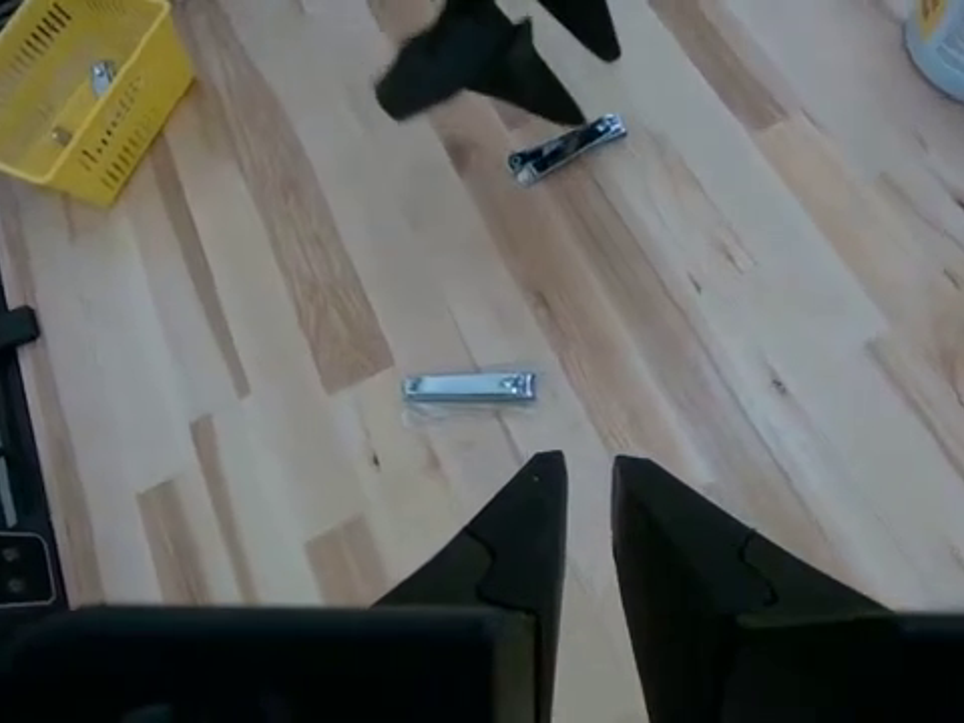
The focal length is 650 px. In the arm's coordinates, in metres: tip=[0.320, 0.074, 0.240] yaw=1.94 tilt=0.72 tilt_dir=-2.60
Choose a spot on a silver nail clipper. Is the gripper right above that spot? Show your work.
Silver nail clipper: at (541, 159)
Where the gripper would land: (617, 559)
Gap right in the image ≈ -0.039 m
Gap up in the image ≈ 0.247 m
Image right, in the arm's axes = (cos(yaw), sin(yaw)) = (cos(1.94), sin(1.94)) = (-0.361, 0.933)
Image up, in the arm's axes = (-sin(yaw), cos(yaw)) = (-0.933, -0.361)
Move = gap right × image right + gap up × image up = -0.039 × (-0.361, 0.933) + 0.247 × (-0.933, -0.361) = (-0.216, -0.126) m
New position = tip + move = (0.320, 0.074) + (-0.216, -0.126) = (0.104, -0.052) m
Length of the move = √((-0.216)² + (-0.126)²) = 0.250 m
Lined up (within 0.02 m)? 0.250 ≥ 0.02, so no
